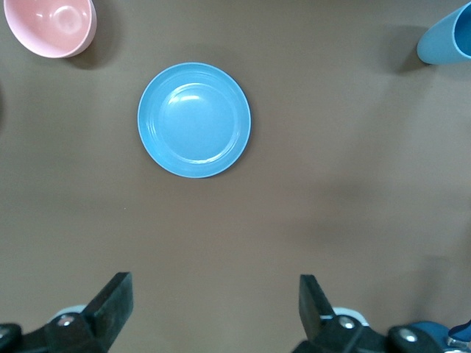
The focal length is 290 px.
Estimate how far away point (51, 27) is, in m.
0.484
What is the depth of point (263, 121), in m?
0.518
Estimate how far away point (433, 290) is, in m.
0.580
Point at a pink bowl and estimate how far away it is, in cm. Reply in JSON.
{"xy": [56, 29], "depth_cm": 48.6}
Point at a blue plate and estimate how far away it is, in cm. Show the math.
Location: (193, 113)
Endpoints: (194, 62), (194, 177)
Size in pixels = 177 - 62 = 115 px
Actual size ≈ 20.1 cm
Depth = focal length × actual size / size in pixels = 290 × 20.1 / 115 = 50.7 cm
